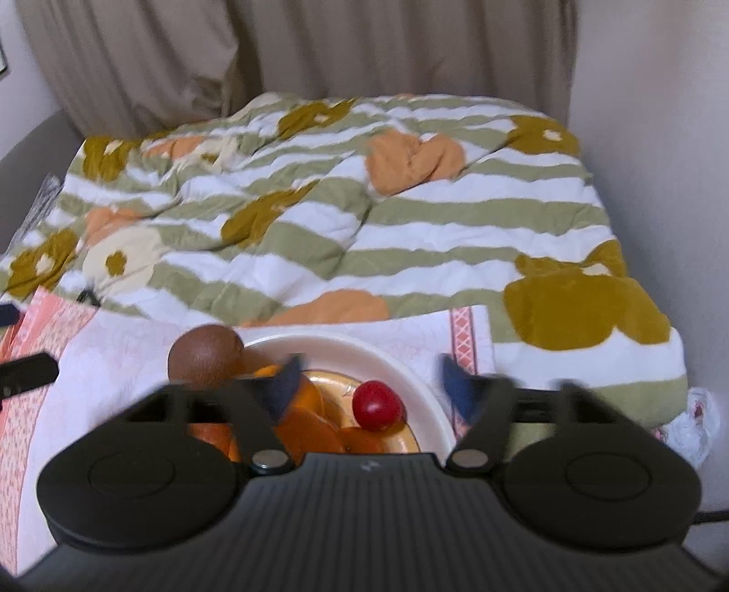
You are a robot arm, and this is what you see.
[request] How far off is the small red fruit @ x=377, y=405 from whoever took this picture?
[reply] 19.4 centimetres
[request] Tell me the distance from the viewpoint to the cream plate @ x=396, y=373.
[reply] 20.6 centimetres
[request] Determine the distance from the small red fruit @ x=377, y=405 to the cream plate @ x=396, y=373.
[reply] 2.4 centimetres
